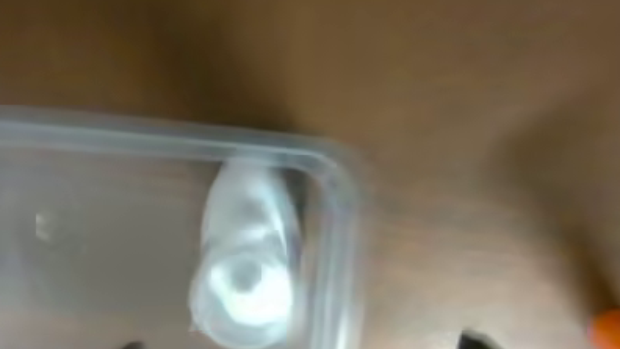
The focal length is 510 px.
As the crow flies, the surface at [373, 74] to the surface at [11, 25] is 19.8 centimetres.
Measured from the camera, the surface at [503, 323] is 30.5 centimetres away.
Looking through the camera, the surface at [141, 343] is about 29.7 centimetres away.
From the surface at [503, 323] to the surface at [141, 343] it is 21.6 centimetres.
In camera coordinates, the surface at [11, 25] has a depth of 26.7 centimetres.
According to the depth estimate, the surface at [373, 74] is 27.9 centimetres from the camera.
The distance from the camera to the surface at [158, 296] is 29.2 centimetres.
